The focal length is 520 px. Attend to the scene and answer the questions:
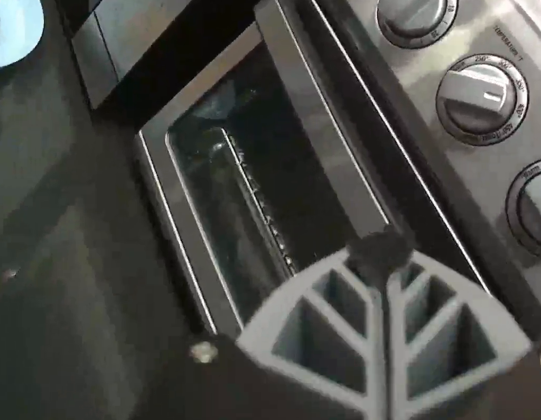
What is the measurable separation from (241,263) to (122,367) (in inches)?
4.17

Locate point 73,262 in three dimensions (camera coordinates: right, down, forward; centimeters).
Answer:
(-14.3, 3.9, 39.6)

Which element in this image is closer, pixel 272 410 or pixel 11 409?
pixel 272 410

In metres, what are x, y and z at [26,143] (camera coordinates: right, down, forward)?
(-0.193, -0.049, 0.420)

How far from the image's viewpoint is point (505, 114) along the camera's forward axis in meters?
0.246

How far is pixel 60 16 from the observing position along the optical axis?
1.677 feet

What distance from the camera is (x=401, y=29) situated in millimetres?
279

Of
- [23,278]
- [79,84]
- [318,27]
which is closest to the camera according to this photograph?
[318,27]

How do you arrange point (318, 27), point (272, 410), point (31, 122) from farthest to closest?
point (31, 122), point (318, 27), point (272, 410)

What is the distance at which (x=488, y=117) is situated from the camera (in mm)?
249

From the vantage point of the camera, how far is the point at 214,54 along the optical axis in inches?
16.92

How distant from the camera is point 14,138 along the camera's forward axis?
414 mm

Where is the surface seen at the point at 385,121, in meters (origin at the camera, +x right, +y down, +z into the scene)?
(0.065, -0.050, 0.295)

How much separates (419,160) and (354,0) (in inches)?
4.39

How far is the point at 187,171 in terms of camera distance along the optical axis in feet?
1.364

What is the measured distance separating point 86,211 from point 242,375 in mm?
377

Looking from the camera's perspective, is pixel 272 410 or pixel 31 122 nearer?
pixel 272 410

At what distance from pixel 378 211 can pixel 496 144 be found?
0.076 meters

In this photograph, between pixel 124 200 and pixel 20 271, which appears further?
pixel 124 200

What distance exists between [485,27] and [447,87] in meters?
0.045

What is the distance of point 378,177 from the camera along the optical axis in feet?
0.837

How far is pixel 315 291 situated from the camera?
3.96 inches
